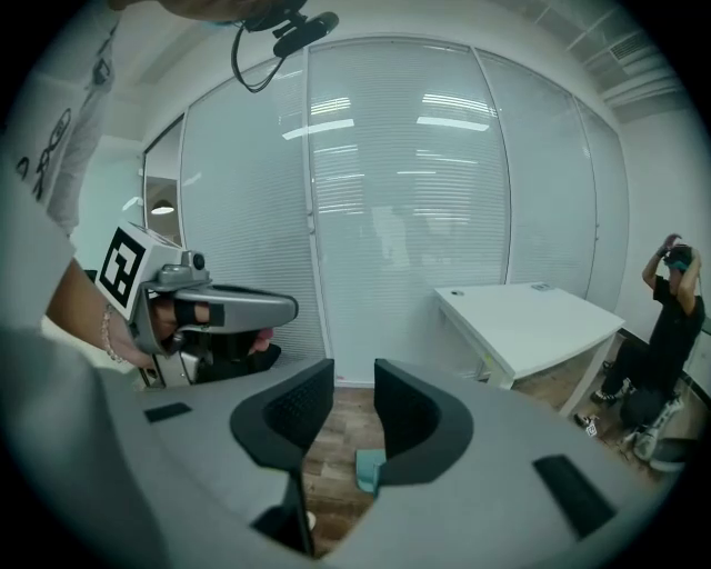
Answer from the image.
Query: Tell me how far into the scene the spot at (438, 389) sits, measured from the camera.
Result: 64 mm
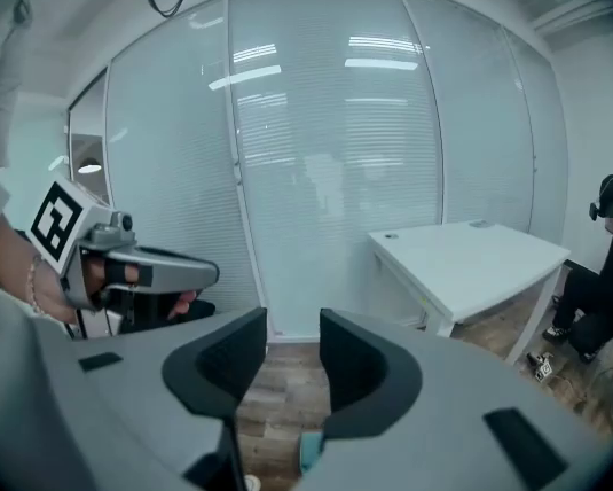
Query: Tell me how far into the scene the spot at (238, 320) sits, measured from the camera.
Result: 94 mm
